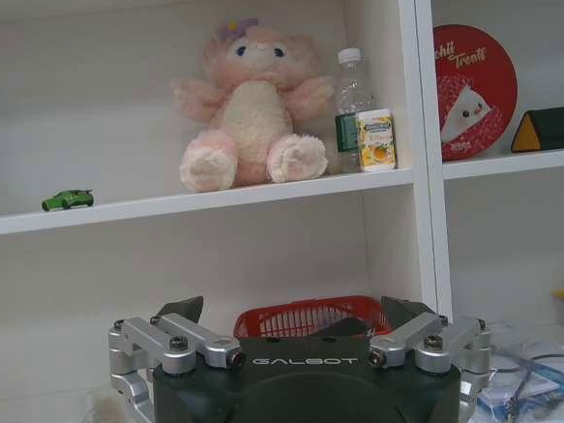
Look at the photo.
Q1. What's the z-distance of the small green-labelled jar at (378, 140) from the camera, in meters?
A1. 0.503 m

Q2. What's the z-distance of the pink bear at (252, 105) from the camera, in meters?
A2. 0.555 m

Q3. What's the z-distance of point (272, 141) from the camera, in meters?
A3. 0.540 m

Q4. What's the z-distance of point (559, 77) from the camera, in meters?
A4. 0.713 m

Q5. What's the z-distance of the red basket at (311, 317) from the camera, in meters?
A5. 0.709 m

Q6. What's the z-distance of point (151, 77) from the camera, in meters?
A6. 0.660 m

